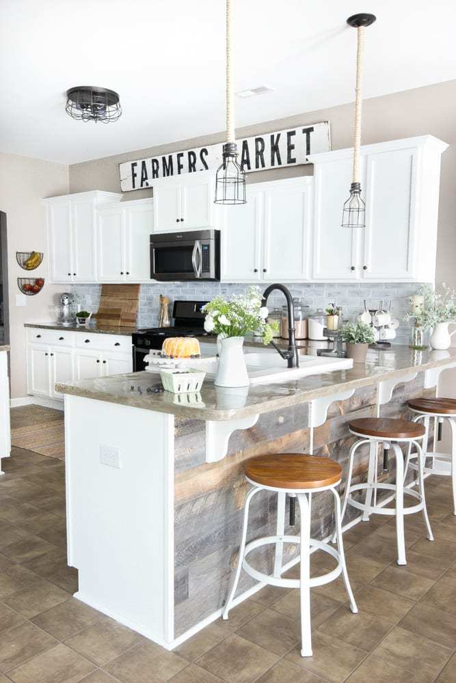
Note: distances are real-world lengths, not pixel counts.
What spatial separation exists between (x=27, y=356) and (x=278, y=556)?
4760mm

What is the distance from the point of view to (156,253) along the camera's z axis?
17.4 feet

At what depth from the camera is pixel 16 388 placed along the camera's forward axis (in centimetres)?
636

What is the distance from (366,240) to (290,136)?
130cm

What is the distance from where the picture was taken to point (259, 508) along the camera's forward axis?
2.50 m

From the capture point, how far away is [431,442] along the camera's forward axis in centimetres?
424

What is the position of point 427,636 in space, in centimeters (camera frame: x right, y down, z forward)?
(79, 116, 219)

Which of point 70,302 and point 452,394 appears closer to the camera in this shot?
point 452,394

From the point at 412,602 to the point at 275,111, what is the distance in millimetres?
3751

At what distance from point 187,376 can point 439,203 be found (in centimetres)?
279

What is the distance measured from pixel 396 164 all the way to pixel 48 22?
2.35 metres

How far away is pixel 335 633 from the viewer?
220 centimetres

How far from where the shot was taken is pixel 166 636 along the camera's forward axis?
210 cm

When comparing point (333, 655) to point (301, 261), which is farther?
point (301, 261)

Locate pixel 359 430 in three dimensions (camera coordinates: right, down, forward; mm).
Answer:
(679, 462, 2879)

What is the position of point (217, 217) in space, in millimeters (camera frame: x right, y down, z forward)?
(-96, -1094, 4906)

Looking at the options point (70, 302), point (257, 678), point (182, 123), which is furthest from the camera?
point (70, 302)

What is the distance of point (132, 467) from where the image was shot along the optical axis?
7.04ft

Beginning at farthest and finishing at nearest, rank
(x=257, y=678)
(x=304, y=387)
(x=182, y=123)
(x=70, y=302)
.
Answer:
(x=70, y=302) → (x=182, y=123) → (x=304, y=387) → (x=257, y=678)

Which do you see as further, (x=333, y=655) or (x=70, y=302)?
(x=70, y=302)

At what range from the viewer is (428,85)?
13.1ft

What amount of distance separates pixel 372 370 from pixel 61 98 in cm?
323

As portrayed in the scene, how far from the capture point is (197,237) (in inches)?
193
